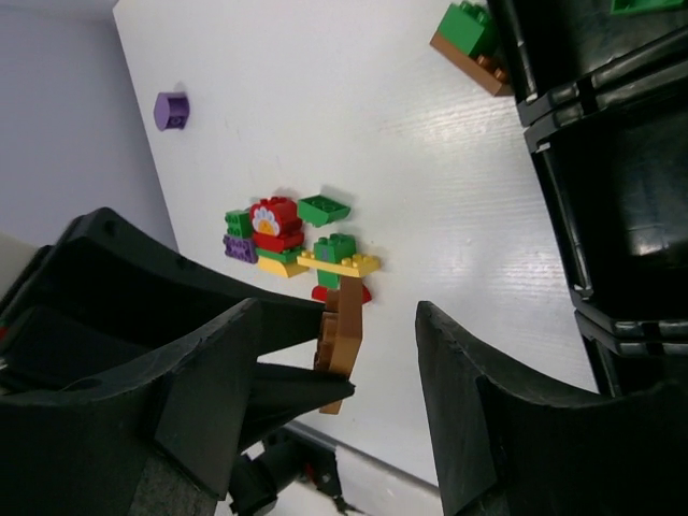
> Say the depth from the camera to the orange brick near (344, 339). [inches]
roughly 6.3 in
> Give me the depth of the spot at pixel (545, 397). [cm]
roughly 6.5 cm
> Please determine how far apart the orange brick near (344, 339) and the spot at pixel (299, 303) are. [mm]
roughly 42 mm
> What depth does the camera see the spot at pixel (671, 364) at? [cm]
roughly 26.2 cm
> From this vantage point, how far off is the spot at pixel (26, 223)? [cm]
roughly 66.5 cm
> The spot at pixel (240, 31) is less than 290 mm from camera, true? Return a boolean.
false
